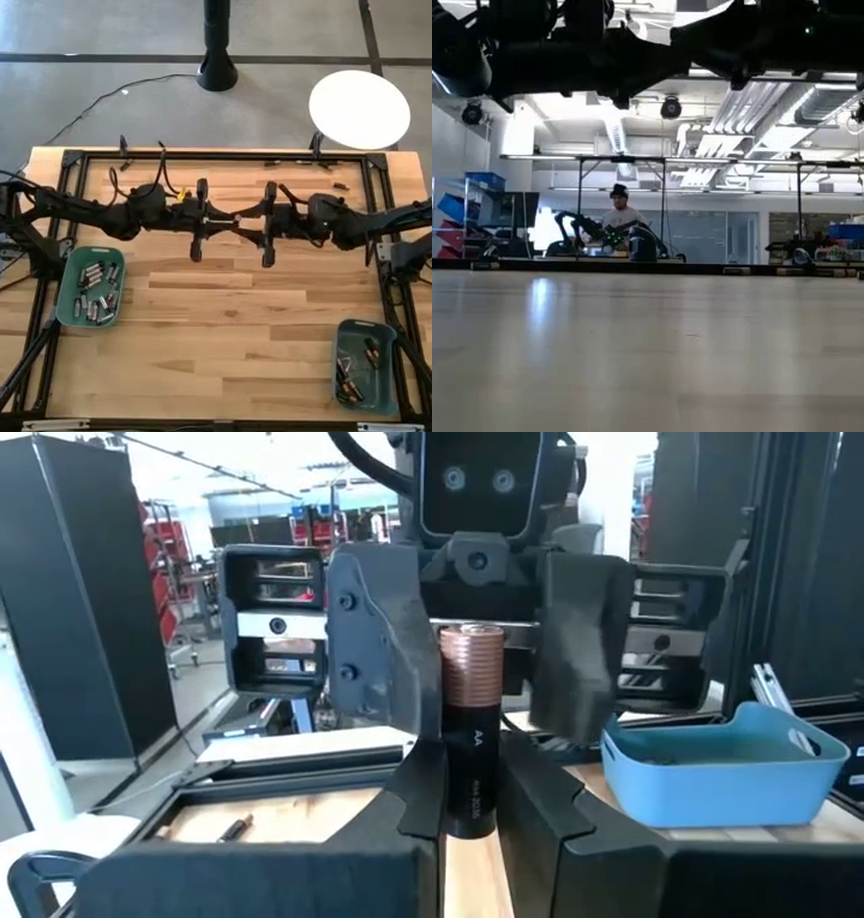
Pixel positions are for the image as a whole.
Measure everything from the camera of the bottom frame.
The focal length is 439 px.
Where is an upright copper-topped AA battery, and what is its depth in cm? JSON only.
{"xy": [471, 736], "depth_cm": 9.1}
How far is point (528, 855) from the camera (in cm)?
7.7
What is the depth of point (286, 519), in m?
4.366
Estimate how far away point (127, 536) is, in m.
2.627
